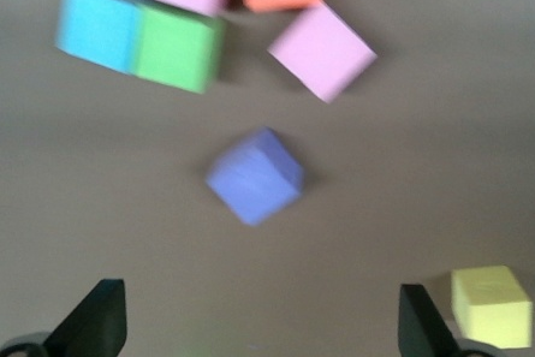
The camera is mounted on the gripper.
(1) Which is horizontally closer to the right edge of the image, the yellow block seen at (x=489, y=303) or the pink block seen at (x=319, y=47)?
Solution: the yellow block
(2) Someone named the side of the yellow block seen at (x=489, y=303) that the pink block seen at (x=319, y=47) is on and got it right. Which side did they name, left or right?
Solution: left
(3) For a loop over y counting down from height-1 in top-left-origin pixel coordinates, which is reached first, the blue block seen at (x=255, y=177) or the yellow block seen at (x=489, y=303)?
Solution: the yellow block
